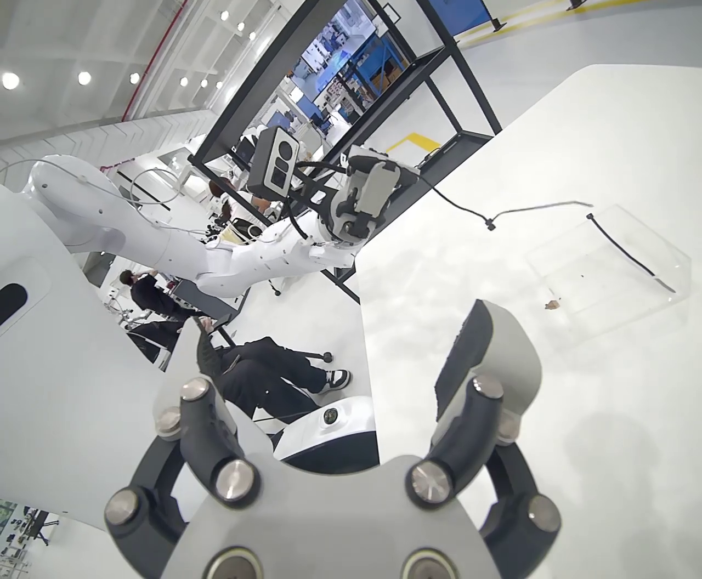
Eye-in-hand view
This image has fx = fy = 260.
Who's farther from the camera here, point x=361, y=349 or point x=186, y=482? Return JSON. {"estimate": "point x=361, y=349"}
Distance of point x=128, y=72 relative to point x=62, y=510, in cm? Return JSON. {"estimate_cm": 535.9}
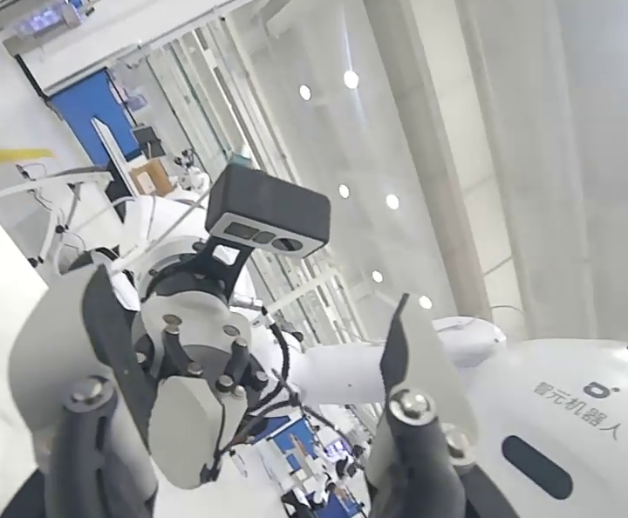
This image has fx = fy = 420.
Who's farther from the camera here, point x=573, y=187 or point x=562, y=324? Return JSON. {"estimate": "point x=562, y=324"}
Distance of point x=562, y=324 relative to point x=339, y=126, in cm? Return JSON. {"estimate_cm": 343.3}
